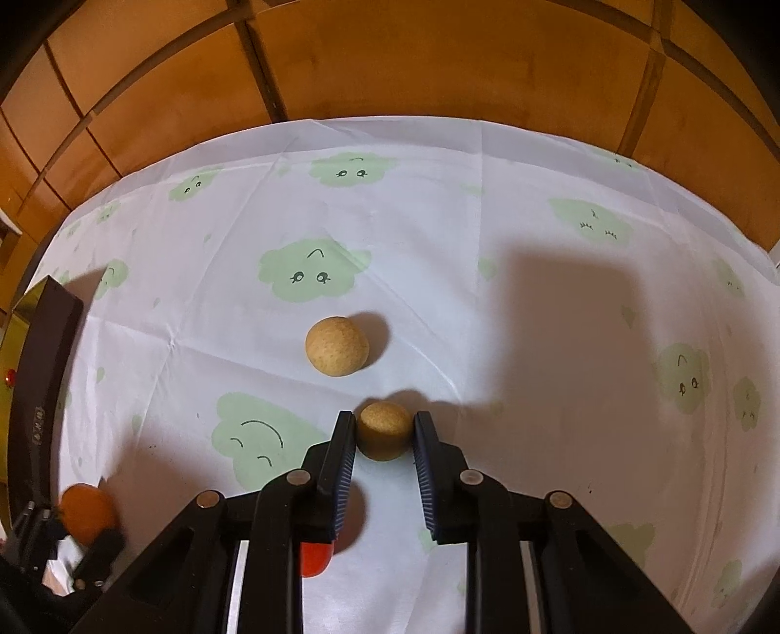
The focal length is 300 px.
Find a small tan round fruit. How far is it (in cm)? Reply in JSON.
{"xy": [337, 346], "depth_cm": 12.0}
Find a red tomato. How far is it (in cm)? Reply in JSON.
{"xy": [315, 555], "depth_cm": 8.8}
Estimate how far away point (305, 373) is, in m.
0.138
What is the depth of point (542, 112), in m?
0.193
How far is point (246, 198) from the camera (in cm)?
19.5
